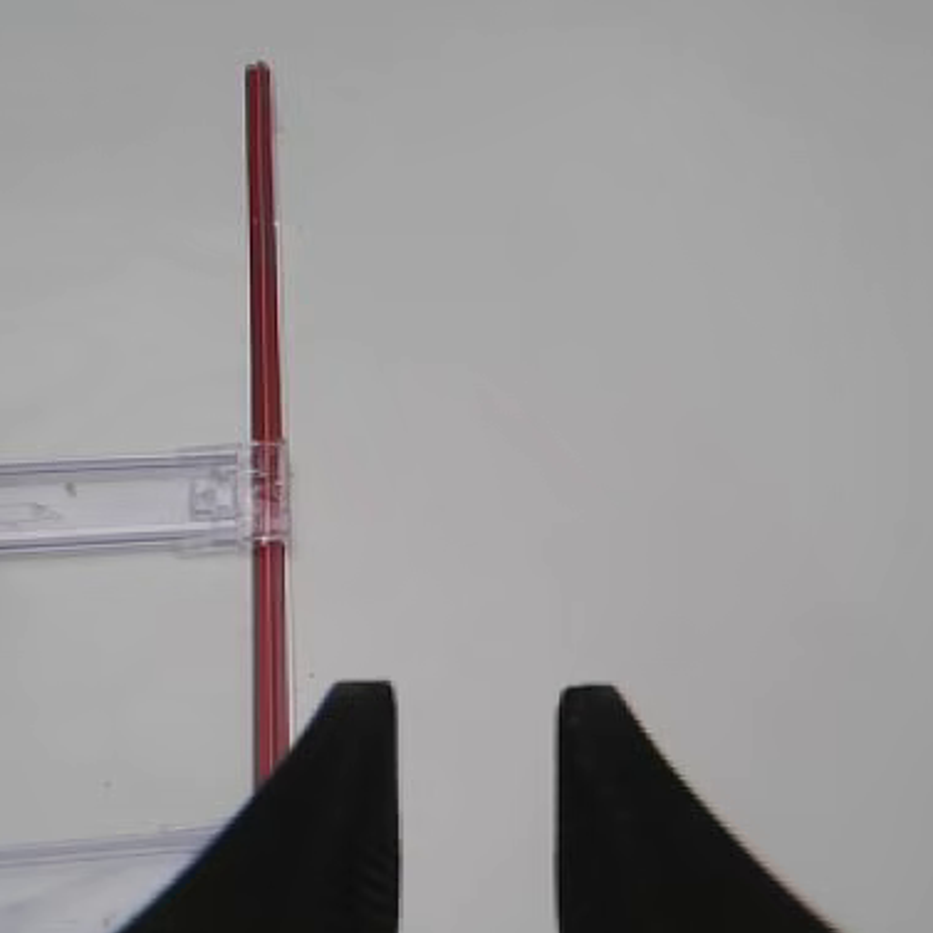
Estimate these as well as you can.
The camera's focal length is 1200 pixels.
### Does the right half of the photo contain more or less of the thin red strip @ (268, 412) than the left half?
less

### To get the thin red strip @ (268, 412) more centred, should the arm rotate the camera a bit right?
no

